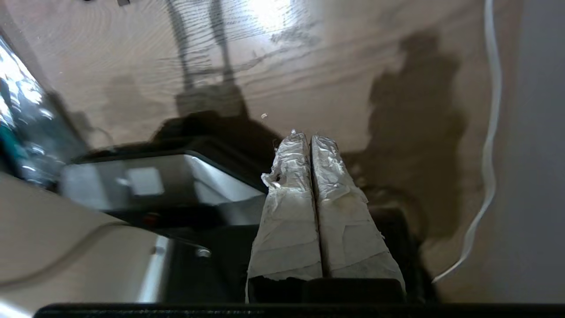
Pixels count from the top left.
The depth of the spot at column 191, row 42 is 609 mm.
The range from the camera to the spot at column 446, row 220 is 738 mm.
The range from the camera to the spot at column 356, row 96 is 613 mm.
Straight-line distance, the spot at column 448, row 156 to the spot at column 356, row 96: 258 mm.
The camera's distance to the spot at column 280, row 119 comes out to 662 mm.
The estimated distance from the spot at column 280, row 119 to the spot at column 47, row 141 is 592 mm.
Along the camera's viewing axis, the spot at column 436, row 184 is 688 mm out.
